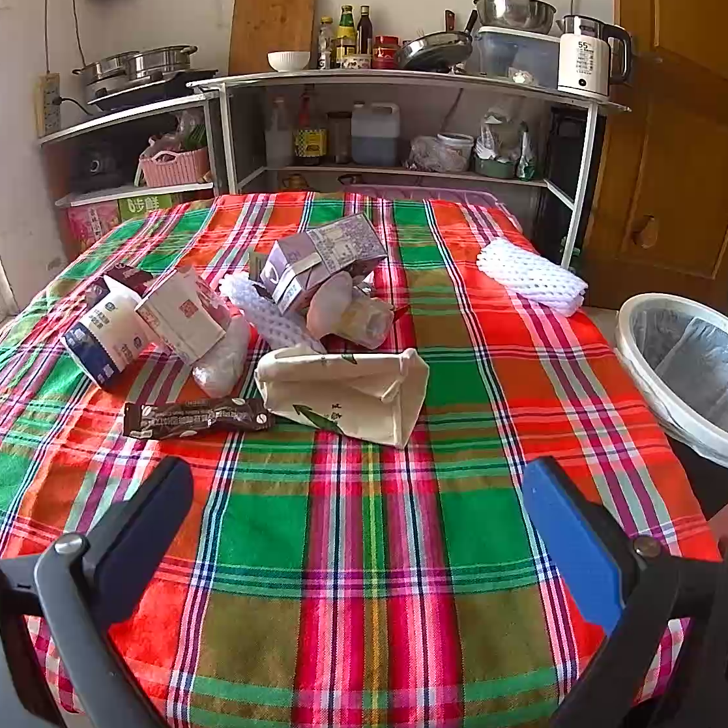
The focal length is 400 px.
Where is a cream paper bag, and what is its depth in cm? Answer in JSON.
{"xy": [367, 396], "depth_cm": 22.0}
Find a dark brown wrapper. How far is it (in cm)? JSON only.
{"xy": [229, 414], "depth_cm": 22.3}
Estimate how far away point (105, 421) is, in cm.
22.5
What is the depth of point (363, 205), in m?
0.507
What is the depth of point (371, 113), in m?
1.131
